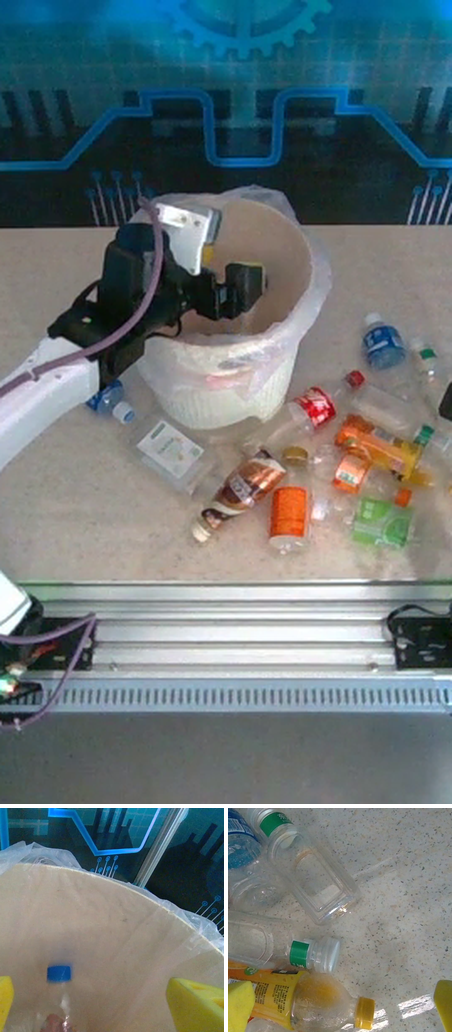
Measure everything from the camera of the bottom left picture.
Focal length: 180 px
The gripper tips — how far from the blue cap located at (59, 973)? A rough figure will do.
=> Approx. 15 centimetres
